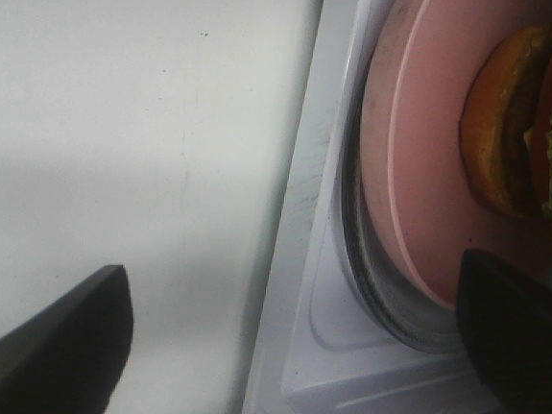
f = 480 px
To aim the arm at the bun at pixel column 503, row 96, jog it four inches to the right and one inch up.
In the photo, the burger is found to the right of the gripper.
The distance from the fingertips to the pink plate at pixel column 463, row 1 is eight inches.
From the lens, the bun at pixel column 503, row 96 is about nine inches away.
